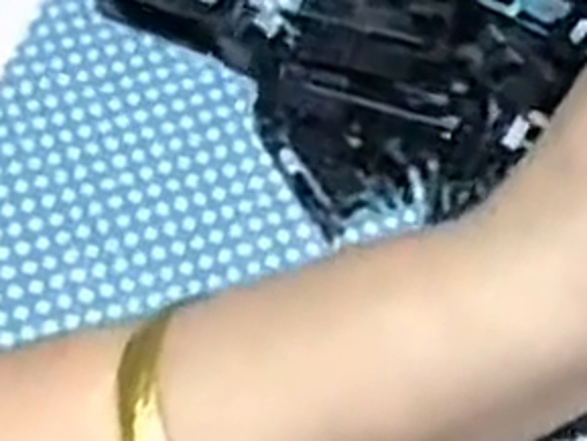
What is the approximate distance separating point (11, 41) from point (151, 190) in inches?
2.38

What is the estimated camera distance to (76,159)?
0.358 m

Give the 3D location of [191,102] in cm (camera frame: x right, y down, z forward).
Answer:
(-2.5, -3.0, 36.2)

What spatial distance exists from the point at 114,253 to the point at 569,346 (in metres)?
0.144

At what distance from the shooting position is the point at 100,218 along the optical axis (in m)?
0.349

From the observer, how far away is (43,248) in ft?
1.141

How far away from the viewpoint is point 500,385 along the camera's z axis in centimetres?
23.5

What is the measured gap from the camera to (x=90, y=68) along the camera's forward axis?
37.1cm

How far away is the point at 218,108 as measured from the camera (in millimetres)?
359

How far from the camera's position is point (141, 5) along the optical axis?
1.186 feet

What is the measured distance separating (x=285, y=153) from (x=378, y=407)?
0.401ft

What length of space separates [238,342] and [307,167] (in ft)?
0.328

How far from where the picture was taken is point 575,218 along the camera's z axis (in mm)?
228

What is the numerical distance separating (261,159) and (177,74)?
0.034 m

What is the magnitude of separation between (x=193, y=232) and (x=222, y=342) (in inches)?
3.78

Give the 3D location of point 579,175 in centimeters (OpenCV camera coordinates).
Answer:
(4.7, -0.7, 22.9)

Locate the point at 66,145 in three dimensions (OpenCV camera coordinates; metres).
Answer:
(-0.055, -0.019, 0.360)

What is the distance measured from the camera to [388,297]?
24.3cm
